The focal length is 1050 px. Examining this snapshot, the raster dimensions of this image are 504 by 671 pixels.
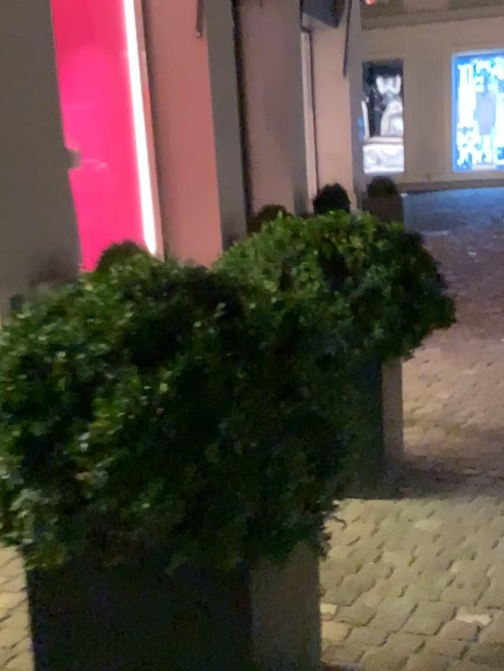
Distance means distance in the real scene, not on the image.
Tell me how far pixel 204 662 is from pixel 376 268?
71.7 inches

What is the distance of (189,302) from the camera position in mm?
2092

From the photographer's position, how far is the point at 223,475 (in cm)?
186

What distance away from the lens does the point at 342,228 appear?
3694mm

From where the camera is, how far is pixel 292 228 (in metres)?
3.64

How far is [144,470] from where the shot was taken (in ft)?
6.08

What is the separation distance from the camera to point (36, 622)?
85.2 inches

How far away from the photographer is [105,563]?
2.05 meters

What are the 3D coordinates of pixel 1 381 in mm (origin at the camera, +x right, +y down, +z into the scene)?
(-464, 87, 1981)

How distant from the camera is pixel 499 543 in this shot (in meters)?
3.22

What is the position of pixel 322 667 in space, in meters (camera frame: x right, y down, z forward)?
(0.17, 0.80, 2.49)

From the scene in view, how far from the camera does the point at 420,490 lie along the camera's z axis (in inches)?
147

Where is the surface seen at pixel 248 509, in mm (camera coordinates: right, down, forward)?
(-7, 313, 1881)
